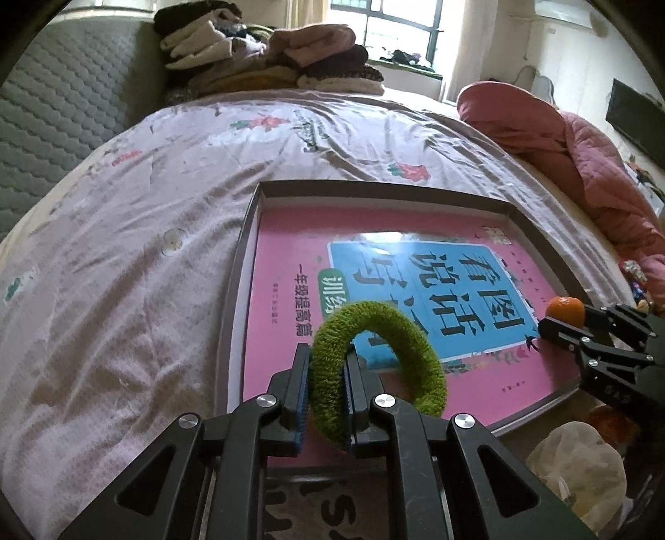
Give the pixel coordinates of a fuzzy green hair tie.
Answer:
(374,357)

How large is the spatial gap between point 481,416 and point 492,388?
2.2cm

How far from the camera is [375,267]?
0.630 ft

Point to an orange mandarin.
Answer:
[565,312]

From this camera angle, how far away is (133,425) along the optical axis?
3.90 inches

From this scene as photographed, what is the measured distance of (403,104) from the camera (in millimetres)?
736

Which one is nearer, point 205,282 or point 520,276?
point 205,282

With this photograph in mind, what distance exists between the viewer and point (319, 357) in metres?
0.104

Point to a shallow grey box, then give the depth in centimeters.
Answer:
(237, 266), 15.1 centimeters

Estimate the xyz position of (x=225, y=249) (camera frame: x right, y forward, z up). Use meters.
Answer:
(-0.082, 0.192, 0.029)

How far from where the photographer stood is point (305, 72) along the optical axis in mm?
785

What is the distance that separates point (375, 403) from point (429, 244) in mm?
178

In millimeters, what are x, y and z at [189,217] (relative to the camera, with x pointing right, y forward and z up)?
(-130, 209, 63)

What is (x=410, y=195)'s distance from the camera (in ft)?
0.800

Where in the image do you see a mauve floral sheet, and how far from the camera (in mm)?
(146, 249), 176 mm

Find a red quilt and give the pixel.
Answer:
[582,166]

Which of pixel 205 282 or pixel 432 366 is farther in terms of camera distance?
pixel 205 282

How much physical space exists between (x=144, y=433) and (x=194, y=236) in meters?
0.159

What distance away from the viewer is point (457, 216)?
0.256 meters

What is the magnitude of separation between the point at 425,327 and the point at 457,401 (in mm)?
53

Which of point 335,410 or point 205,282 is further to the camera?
point 205,282

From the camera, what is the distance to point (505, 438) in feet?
0.353
